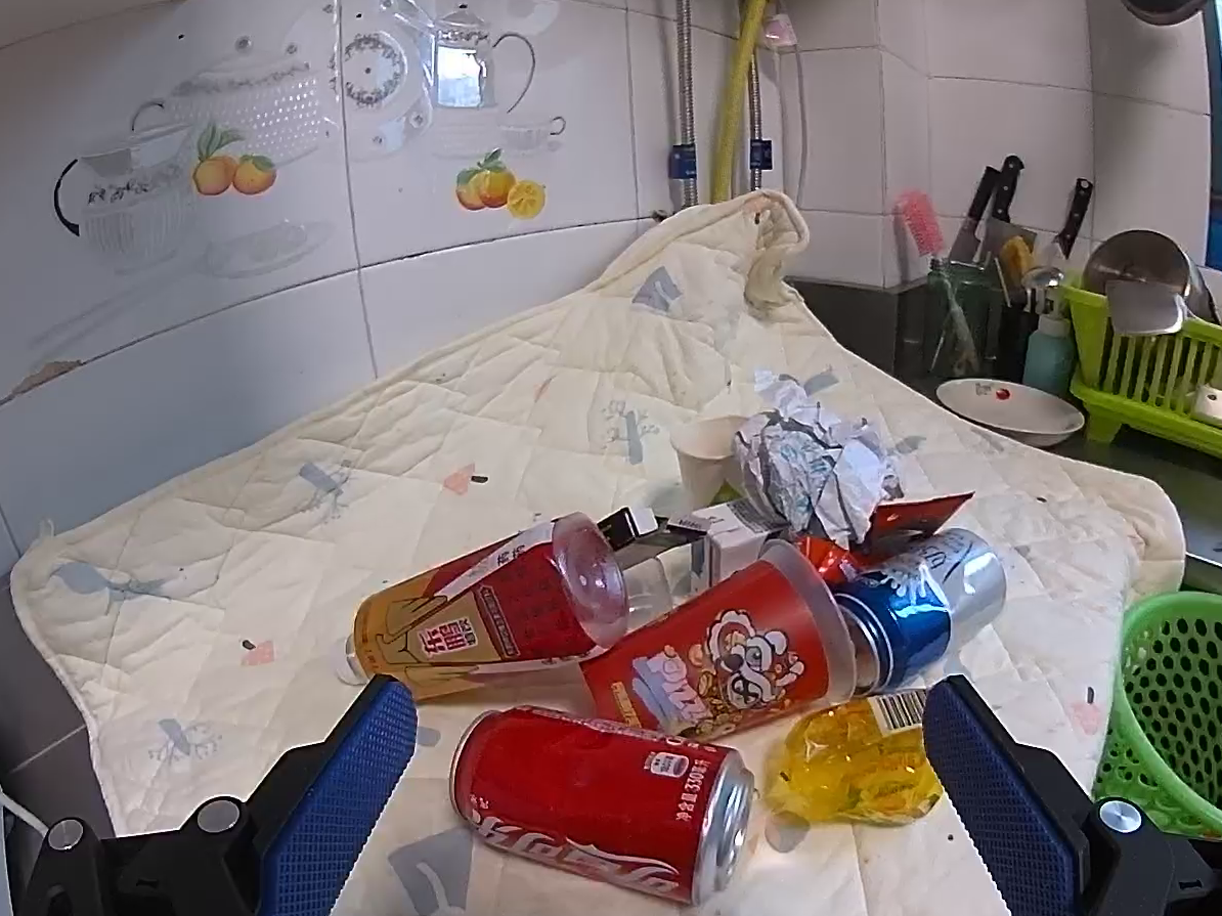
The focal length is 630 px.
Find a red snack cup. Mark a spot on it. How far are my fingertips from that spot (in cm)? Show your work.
Where the fingertips would meet: pixel (668, 668), depth ≈ 13.1 cm
Red snack cup: pixel (716, 662), depth ≈ 27.3 cm
Forward = object depth - fingertip depth = 27.3 - 13.1 = 14.2 cm
Right of the fingertips ≈ 2.1 cm
Down from the fingertips ≈ 3.5 cm
Straight-line distance = √(forward² + right² + down²) = √(14.2² + 2.1² + 3.5²) = 14.8 cm
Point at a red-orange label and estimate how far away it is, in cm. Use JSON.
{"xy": [481, 616], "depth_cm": 27.9}
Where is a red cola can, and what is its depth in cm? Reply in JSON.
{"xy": [604, 800], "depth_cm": 21.1}
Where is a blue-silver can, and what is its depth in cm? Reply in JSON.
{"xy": [921, 601], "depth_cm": 30.7}
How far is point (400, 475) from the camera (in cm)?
46.0
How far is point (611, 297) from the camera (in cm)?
58.1
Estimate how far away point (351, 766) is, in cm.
8.2
